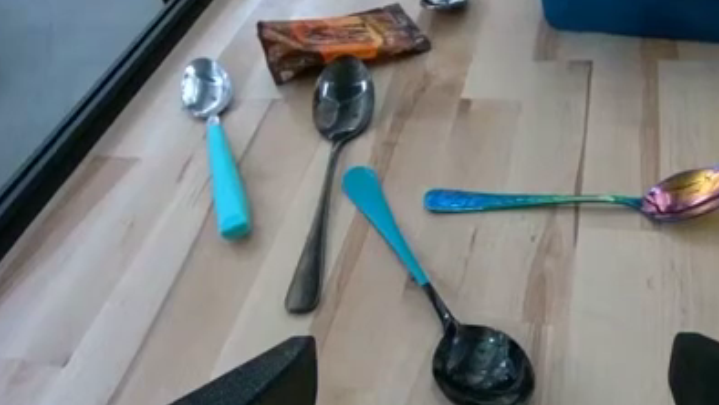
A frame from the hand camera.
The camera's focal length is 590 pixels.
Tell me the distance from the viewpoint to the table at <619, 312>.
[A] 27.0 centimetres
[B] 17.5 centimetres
A
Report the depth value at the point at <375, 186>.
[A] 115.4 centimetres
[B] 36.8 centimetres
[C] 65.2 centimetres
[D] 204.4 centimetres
B
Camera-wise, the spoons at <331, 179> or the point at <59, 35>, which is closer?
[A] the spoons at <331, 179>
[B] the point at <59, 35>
A
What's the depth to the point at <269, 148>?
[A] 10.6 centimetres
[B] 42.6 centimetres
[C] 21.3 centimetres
B
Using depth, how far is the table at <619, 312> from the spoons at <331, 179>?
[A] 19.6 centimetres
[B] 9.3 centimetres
A
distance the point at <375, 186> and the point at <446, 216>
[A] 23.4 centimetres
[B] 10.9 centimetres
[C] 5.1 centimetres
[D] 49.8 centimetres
C
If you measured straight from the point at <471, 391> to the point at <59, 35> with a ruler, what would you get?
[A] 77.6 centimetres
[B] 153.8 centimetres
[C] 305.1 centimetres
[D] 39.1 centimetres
C
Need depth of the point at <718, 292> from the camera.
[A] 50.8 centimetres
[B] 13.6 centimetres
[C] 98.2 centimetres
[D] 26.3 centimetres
D
